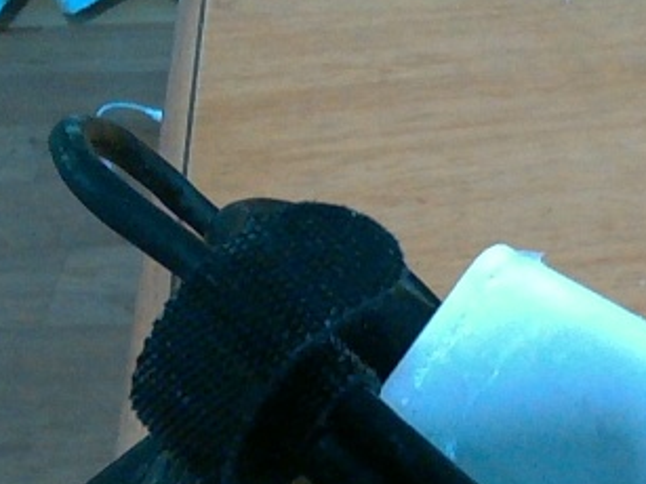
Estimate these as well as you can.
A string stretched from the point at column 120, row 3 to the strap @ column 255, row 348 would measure 123.1cm.
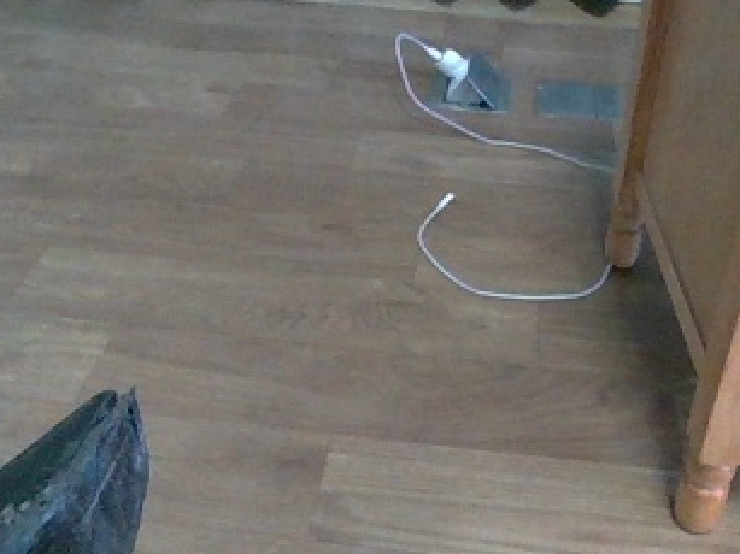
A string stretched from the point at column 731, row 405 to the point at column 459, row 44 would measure 98.6cm.
